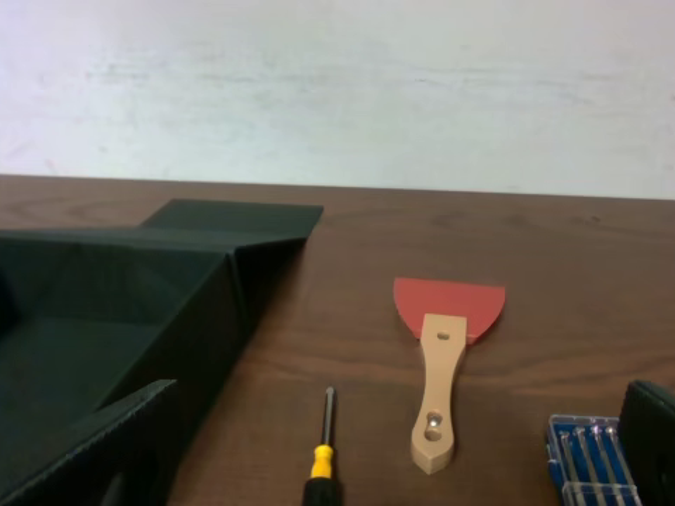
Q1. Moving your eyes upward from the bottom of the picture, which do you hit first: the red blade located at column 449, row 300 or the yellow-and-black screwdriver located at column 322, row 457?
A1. the yellow-and-black screwdriver

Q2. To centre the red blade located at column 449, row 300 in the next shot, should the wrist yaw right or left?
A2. right

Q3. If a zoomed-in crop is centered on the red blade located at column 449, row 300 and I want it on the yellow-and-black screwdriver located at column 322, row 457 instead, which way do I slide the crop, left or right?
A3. left

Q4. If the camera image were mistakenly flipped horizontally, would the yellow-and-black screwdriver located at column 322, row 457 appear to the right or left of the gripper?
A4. right

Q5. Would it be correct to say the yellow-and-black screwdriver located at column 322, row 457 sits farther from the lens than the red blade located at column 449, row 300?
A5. no

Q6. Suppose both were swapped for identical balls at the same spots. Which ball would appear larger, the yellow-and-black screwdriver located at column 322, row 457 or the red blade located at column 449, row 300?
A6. the yellow-and-black screwdriver

